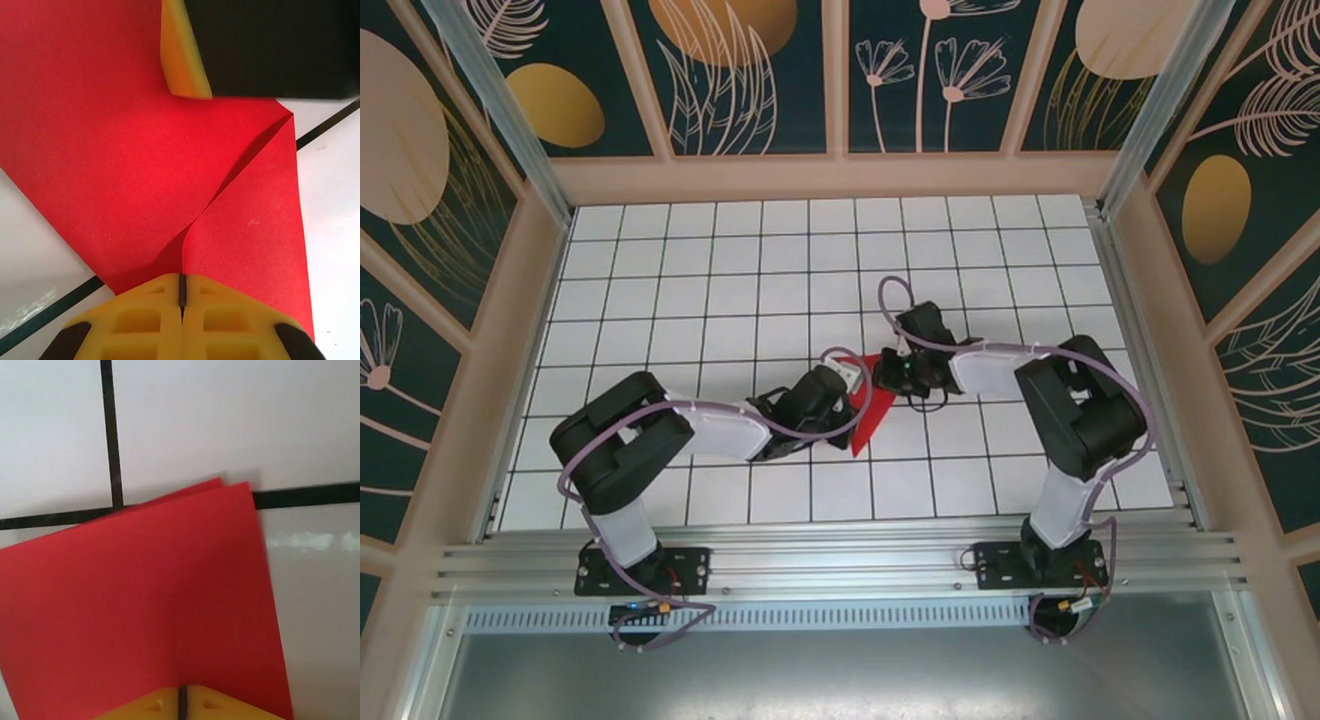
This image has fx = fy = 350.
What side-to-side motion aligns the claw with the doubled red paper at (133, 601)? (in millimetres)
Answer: left 13 millimetres
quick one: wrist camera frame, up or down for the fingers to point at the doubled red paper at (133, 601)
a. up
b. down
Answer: a.
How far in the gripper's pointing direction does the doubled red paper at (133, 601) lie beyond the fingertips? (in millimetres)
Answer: 10 millimetres
